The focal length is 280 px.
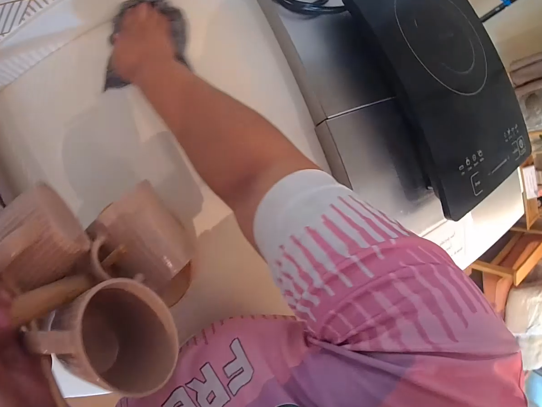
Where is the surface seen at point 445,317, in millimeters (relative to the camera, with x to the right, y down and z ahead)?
(94, 61, 119)

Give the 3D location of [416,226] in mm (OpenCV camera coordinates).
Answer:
(220, 36, 381)

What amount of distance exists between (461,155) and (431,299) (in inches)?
10.31

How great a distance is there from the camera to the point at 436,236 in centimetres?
37.3

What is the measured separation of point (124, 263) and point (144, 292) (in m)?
0.05

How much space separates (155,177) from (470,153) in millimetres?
426

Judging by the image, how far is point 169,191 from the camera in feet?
1.16

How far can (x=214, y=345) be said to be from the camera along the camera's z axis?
229 mm

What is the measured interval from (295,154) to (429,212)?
0.25m

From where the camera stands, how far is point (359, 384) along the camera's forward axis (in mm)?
122

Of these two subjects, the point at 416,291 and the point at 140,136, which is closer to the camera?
the point at 416,291

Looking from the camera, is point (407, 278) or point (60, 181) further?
point (60, 181)

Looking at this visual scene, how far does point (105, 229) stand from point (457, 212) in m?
0.40

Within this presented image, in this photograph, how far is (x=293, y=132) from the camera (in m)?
0.38

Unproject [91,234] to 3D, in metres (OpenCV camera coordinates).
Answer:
(-0.164, 0.030, 0.218)

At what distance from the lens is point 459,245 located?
1.238 feet

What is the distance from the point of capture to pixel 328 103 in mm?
343

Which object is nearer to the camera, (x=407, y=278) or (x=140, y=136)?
(x=407, y=278)

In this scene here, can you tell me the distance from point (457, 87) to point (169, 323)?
16.84 inches

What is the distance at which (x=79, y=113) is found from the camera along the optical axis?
32.5 centimetres

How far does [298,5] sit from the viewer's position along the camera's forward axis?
321 millimetres
